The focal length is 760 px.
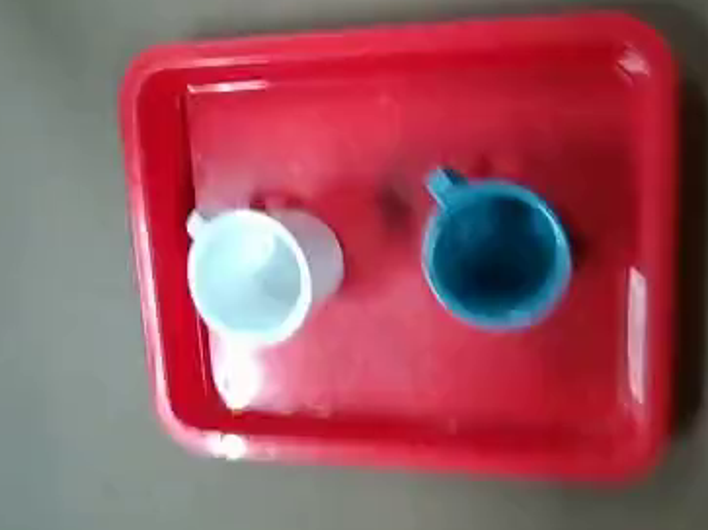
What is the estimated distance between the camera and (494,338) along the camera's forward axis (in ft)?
1.524

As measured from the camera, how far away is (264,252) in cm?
48.7

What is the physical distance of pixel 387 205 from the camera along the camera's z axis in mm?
474

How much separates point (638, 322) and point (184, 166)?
0.306m

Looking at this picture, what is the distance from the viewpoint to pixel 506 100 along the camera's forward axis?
1.430 ft

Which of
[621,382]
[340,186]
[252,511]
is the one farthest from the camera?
[252,511]

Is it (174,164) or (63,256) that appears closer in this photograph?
(174,164)

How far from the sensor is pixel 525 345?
0.458 m

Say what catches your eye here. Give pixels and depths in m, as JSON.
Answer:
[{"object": "red tray", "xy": [654, 262], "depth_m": 0.398}]

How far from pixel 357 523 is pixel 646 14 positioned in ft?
1.230

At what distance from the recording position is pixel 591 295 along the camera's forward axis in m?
0.438

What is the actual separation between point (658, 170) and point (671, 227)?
0.032 meters

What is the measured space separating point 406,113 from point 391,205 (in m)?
0.057

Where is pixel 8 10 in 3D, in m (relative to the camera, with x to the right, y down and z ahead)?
(-0.232, -0.173, 0.544)

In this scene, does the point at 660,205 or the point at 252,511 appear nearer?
the point at 660,205

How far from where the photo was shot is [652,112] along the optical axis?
1.260 ft

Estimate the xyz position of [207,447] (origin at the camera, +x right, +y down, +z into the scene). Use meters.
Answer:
(-0.097, 0.124, 0.522)

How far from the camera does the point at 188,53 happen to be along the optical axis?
0.469m
